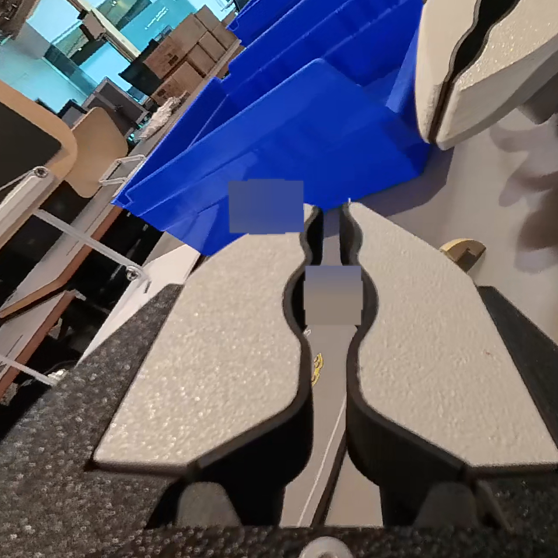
Depth check: which is nearer the camera, the blue bin at (301, 137) or pixel (506, 234)?
Pixel (506, 234).
How distant is pixel (2, 277) from the blue bin at (301, 137)? Roughly is fine. Say it as you would aloud.
Two thousand three hundred forty-one millimetres.
What distance separates pixel (506, 234) from pixel (186, 154)? Roughly is fine. Say it as you would aloud.
Two hundred thirty-three millimetres.
Which sits in front relative to the camera, pixel (2, 277) or pixel (186, 154)?
Pixel (186, 154).
Find the depth of pixel (410, 449). Roughly is fine. Say it as you would aloud.
Sixty-six millimetres.
